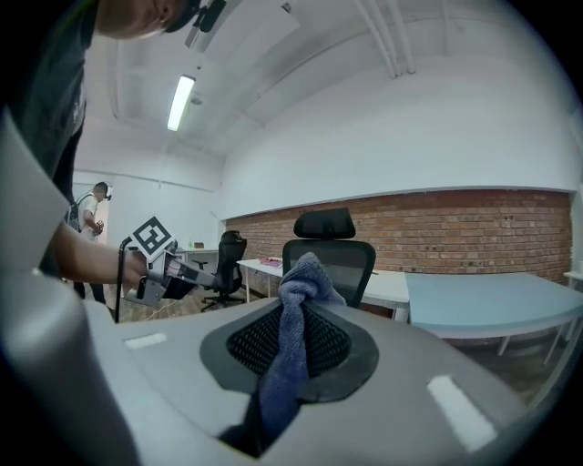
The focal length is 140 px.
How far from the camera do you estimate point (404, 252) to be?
0.957 meters

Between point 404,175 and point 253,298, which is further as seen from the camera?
point 253,298

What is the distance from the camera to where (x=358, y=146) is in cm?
109.9

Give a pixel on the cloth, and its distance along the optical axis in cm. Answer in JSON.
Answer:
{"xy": [293, 337], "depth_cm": 9.2}

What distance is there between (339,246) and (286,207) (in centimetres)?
114.1

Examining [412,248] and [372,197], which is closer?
[412,248]

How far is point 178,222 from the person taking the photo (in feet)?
7.978

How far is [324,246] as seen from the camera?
695 mm

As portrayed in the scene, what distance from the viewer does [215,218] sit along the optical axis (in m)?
3.078

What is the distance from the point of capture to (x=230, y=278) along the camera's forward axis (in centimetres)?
157.1

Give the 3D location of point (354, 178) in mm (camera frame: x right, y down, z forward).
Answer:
(543, -482, 1139)

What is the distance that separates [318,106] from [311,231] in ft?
5.705

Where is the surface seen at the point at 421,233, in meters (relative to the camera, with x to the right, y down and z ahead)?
(1.019, 0.010, 0.876)

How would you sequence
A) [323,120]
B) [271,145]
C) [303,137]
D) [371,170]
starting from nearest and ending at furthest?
[371,170] < [323,120] < [303,137] < [271,145]

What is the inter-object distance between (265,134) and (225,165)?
5.442ft

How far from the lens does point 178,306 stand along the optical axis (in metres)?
1.480

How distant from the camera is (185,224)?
100.48 inches

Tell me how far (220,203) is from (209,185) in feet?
1.801
